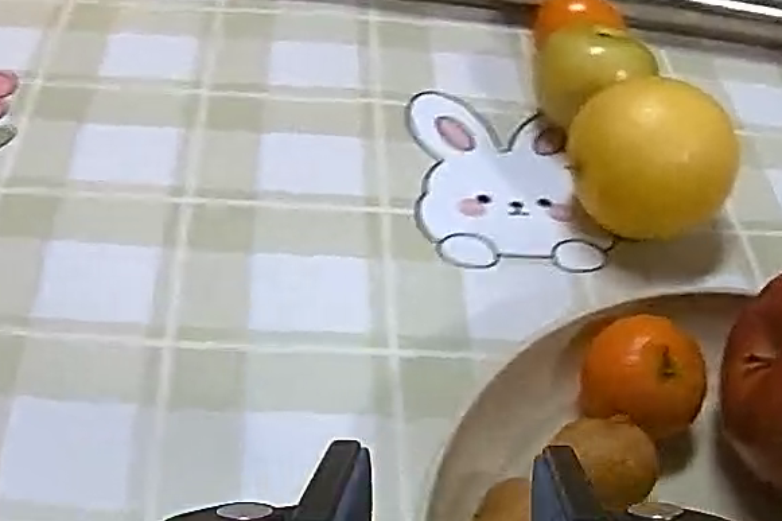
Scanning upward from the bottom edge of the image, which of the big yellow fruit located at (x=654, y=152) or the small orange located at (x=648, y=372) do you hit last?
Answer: The big yellow fruit
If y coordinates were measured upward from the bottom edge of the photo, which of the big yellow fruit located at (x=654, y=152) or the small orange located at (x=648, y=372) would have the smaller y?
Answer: The small orange
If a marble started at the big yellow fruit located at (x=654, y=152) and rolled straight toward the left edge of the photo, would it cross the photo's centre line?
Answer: Yes
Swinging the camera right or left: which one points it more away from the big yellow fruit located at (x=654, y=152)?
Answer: Left
